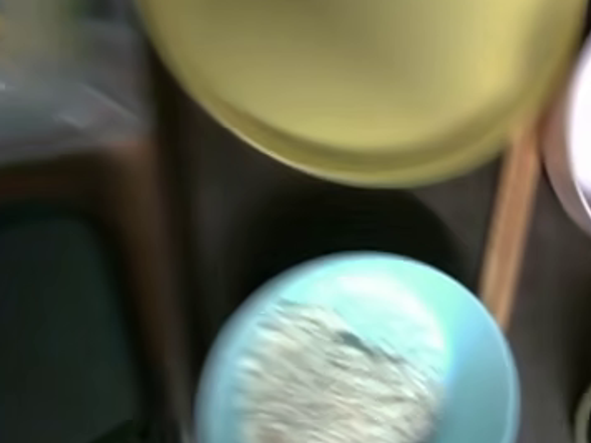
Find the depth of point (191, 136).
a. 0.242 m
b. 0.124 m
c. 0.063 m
a
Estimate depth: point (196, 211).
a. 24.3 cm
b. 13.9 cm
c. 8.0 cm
a
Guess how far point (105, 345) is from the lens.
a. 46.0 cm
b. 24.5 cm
b
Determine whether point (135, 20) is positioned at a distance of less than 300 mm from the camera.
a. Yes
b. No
a
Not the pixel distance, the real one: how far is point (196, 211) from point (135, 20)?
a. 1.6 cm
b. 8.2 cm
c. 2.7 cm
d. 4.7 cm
b
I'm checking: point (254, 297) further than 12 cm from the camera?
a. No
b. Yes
b
